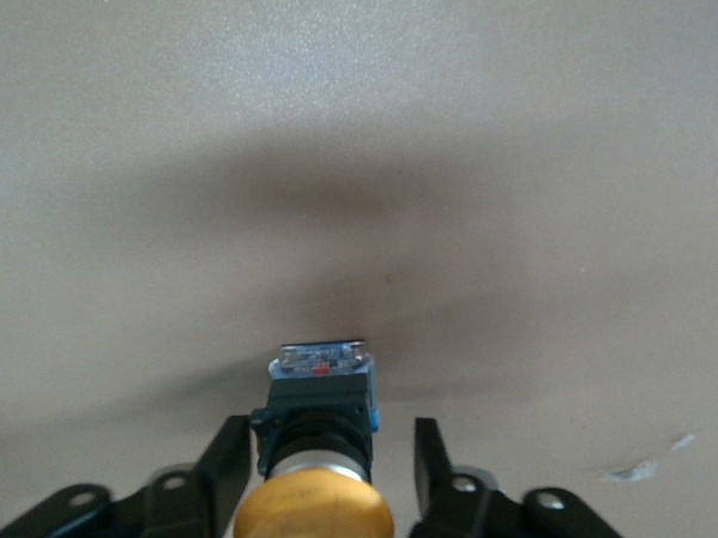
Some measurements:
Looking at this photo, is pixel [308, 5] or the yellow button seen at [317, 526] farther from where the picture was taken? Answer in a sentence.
Between pixel [308, 5] and the yellow button seen at [317, 526], the greater distance from the camera belongs to pixel [308, 5].
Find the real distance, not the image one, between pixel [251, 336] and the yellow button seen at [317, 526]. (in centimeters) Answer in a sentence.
The vector from pixel [251, 336] to the yellow button seen at [317, 526] has a length of 8.4 cm.
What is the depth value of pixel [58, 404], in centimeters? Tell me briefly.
Pixel [58, 404] is at a depth of 18.0 cm.
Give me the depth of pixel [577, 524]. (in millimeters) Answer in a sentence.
The estimated depth of pixel [577, 524] from the camera is 97 mm.
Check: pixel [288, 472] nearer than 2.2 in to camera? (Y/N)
N
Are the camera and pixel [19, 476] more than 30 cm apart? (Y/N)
N
